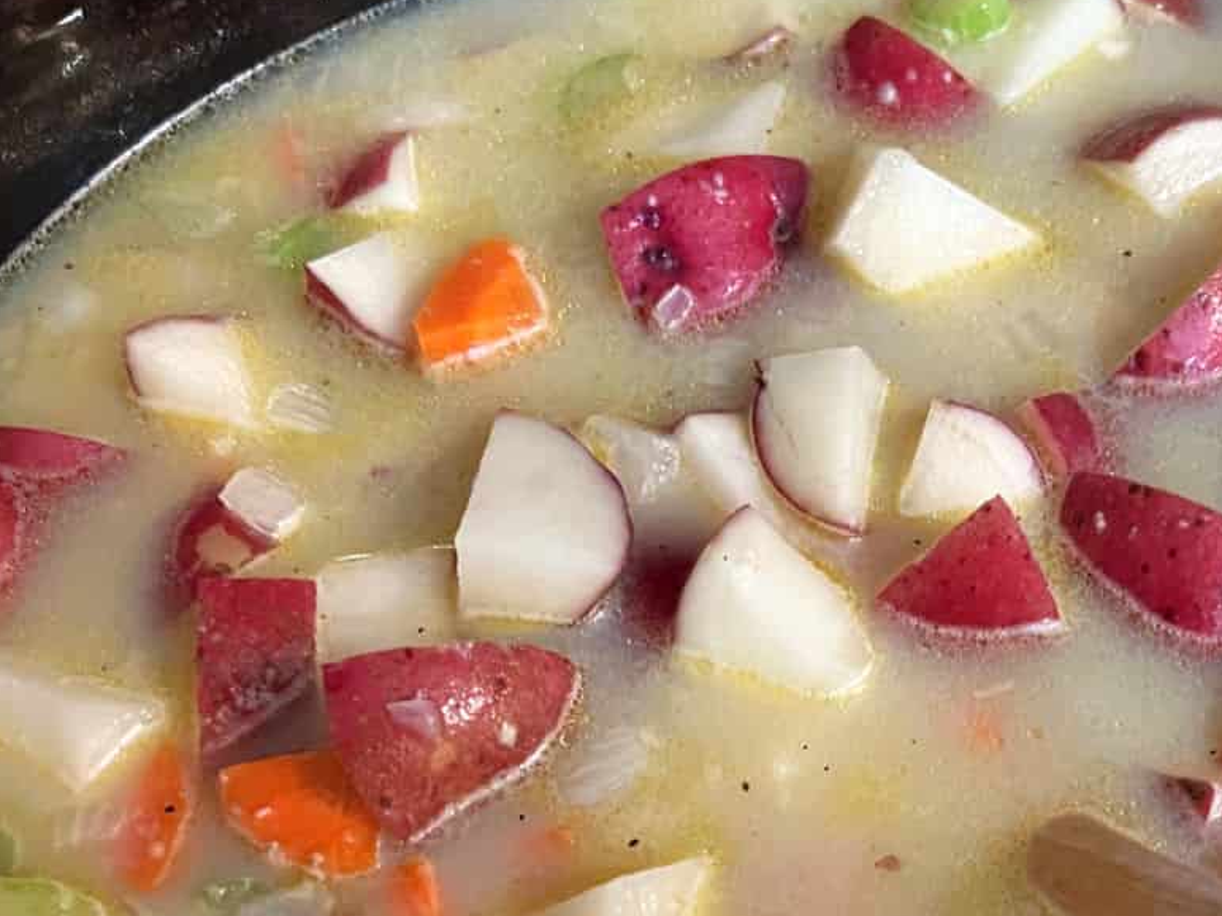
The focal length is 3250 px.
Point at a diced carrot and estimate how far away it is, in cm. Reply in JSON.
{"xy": [303, 813], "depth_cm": 41.6}
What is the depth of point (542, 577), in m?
0.435
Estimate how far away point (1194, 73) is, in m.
0.509
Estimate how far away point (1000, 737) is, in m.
0.427
